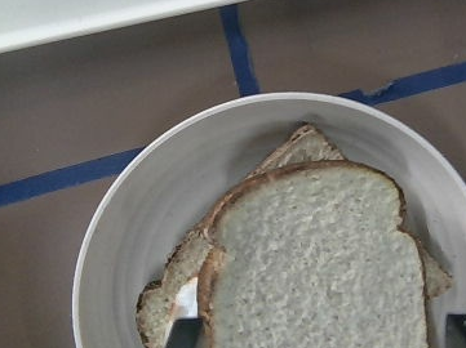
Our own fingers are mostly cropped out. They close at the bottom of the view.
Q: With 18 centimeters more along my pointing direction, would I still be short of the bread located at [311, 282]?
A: No
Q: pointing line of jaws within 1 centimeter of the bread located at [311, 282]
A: No
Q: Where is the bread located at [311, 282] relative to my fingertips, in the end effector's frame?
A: Right 0.2 centimeters; down 2.1 centimeters; forward 10.2 centimeters
